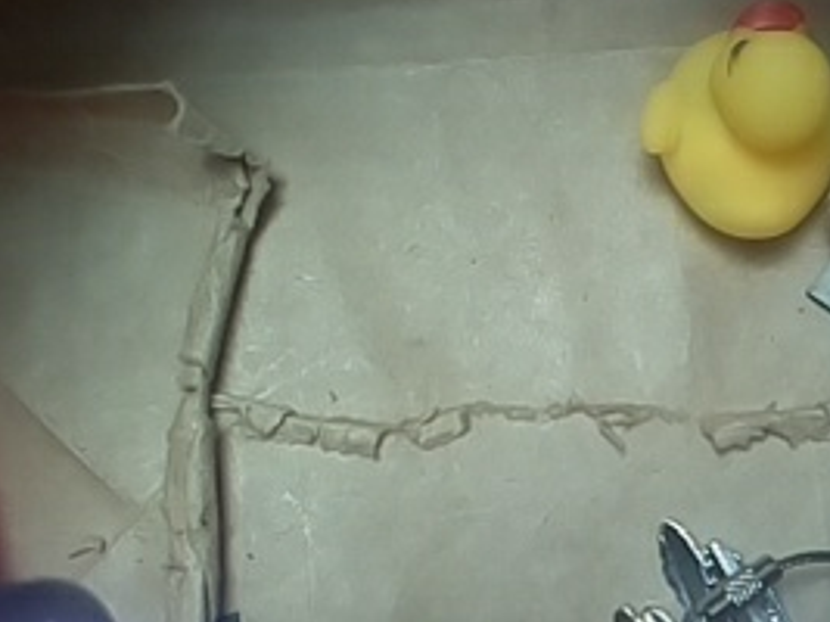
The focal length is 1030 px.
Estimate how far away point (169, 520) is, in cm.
16.2
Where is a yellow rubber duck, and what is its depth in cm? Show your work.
Pixel: (750, 129)
Edges: (699, 45), (812, 205)
Size in the image = √((812 - 699)² + (205 - 45)²) = 196 px
Physical size ≈ 3.2 cm
Depth = focal length × physical size / size in the image = 1030 × 3.2 / 196 = 16.8 cm
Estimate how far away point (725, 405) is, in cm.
17.0
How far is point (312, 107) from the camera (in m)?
0.184
